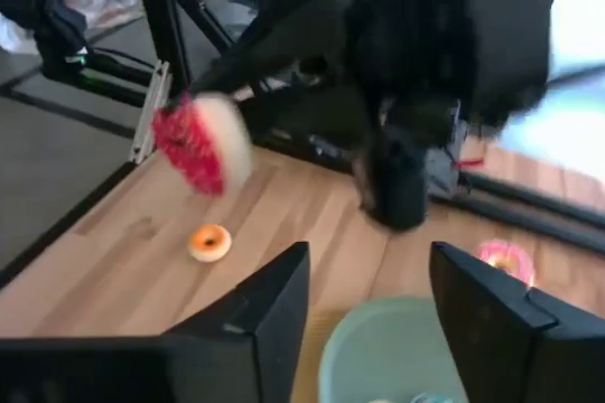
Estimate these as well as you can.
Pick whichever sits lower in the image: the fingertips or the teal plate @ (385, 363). the teal plate @ (385, 363)
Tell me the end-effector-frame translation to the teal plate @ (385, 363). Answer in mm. right: 34 mm; down: 236 mm; forward: 198 mm
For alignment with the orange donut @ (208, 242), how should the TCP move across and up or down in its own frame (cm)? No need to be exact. left: 17 cm; down: 15 cm
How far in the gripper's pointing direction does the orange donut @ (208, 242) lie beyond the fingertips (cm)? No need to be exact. about 30 cm
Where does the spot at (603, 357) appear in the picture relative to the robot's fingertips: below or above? below
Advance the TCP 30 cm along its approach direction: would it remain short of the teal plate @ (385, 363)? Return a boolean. false
